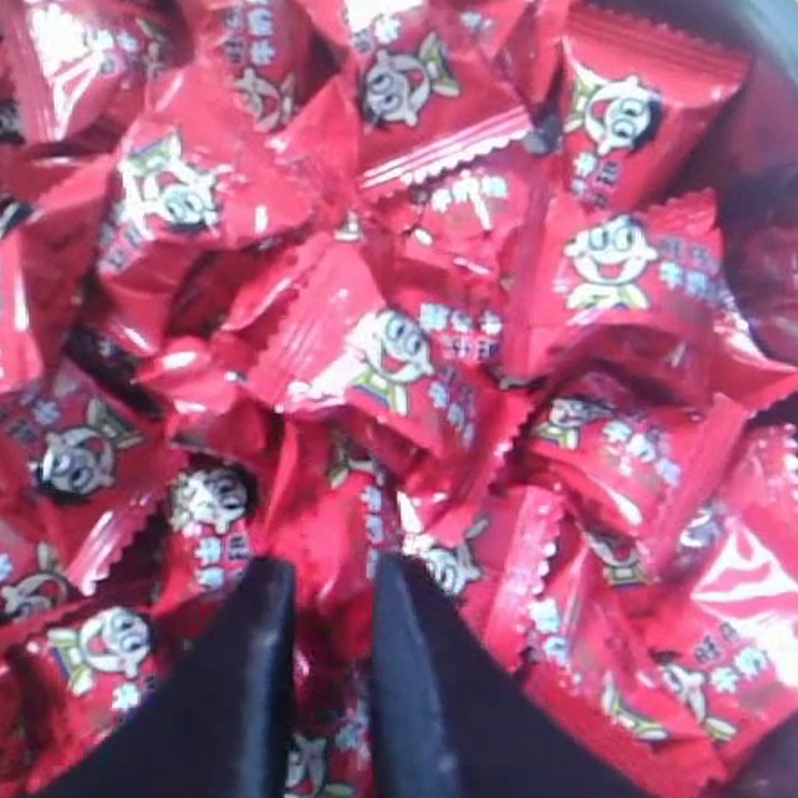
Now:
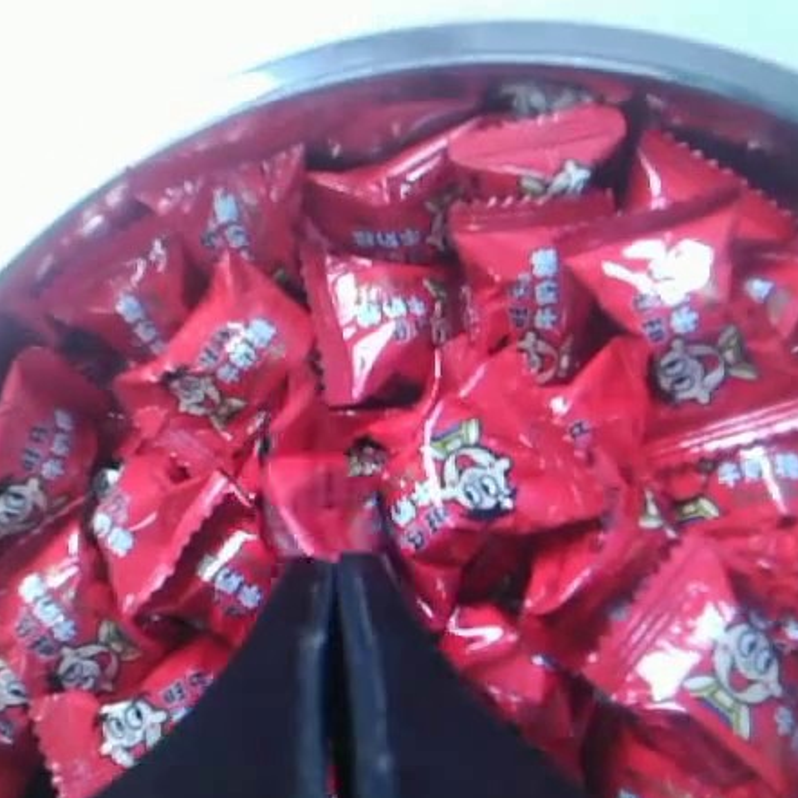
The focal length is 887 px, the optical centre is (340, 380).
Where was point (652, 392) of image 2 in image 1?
[363, 116]
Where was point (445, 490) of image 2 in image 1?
[144, 205]
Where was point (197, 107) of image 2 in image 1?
out of view
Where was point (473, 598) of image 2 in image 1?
[185, 330]
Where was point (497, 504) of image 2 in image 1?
[202, 219]
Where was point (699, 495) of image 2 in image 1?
[415, 226]
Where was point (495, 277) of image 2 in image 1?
[209, 6]
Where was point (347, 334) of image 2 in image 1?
[48, 71]
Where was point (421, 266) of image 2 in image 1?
[137, 6]
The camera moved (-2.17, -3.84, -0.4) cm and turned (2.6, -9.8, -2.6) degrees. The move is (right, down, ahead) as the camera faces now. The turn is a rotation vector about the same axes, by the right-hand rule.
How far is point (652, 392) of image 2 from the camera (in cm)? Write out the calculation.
Match in image 1: (363, 116)
Lens distortion: small
Corrected for the turn = (363, 116) rotated by (-2.6, 9.8, 2.6) degrees = (527, 159)
Parallax in y = 159 - 392 = -233 px
Pixels from centre = 159 - 380 = -221 px
Depth = (focal length * move down - pixels from centre * move ahead) / parallax = (887 * (-3.84) - (-221) * (-0.4)) / (-233) = (-3406.08 - 88.4) / (-233) = -3494.48 / (-233) = 15.0 cm
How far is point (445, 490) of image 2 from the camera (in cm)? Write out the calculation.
Match in image 1: (144, 205)
Lens distortion: small
Corrected for the turn = (144, 205) rotated by (-2.6, 9.8, 2.6) degrees = (307, 245)
Parallax in y = 245 - 490 = -245 px
Pixels from centre = 245 - 380 = -135 px
Depth = (focal length * move down - pixels from centre * move ahead) / parallax = (887 * (-3.84) - (-135) * (-0.4)) / (-245) = (-3406.08 - 54) / (-245) = -3460.08 / (-245) = 14.1 cm
